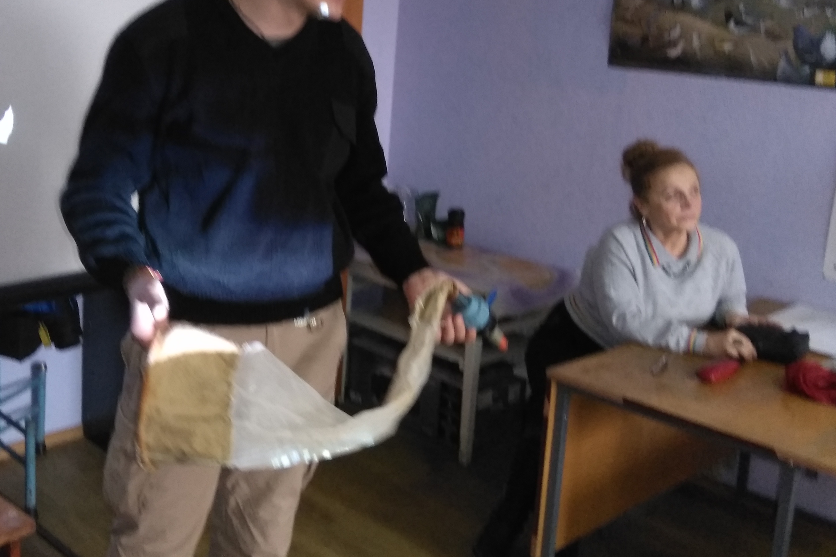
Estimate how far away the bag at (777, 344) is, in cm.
235.0
